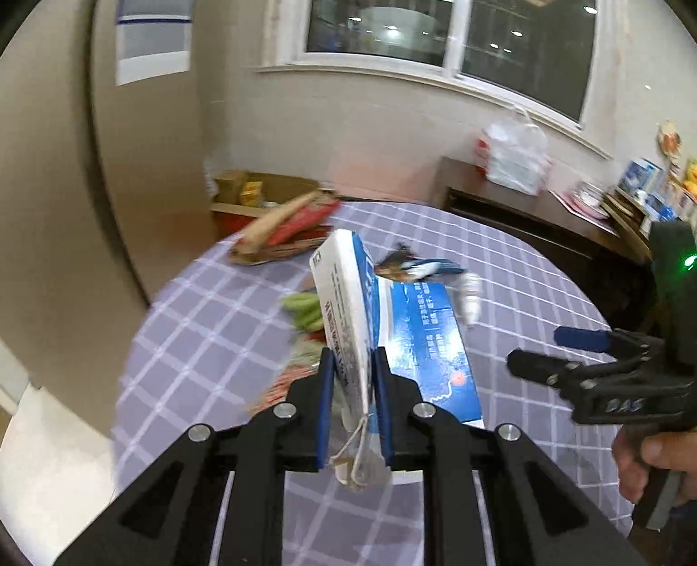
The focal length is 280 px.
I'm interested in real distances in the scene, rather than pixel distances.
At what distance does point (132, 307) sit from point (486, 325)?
91.0 centimetres

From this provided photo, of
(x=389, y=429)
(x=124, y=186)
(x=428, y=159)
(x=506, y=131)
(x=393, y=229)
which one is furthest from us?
(x=428, y=159)

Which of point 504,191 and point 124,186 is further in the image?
point 504,191

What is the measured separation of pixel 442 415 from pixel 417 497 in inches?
4.55

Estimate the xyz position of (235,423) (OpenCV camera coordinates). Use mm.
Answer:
(-77, 94, 160)

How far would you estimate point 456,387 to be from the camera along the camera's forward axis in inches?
4.70

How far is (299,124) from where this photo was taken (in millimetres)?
1082

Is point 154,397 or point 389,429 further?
point 154,397

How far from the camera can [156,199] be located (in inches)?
27.25

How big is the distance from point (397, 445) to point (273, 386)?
0.137 metres

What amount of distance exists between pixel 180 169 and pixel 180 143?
94 millimetres

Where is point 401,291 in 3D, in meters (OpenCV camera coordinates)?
(0.031, 0.005, 0.163)

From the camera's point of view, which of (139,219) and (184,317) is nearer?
(184,317)

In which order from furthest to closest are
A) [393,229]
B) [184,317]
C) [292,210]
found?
[393,229] > [292,210] > [184,317]

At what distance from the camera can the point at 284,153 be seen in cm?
118.4

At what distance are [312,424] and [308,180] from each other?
1290mm

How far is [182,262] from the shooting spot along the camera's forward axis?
0.913 m

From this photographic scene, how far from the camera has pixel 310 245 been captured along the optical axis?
0.979ft

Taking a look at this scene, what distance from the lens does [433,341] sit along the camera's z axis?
139 millimetres

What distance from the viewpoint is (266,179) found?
4.179ft

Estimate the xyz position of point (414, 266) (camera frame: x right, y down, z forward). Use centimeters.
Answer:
(6.3, -1.6, 26.1)

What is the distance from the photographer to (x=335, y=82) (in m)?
0.927
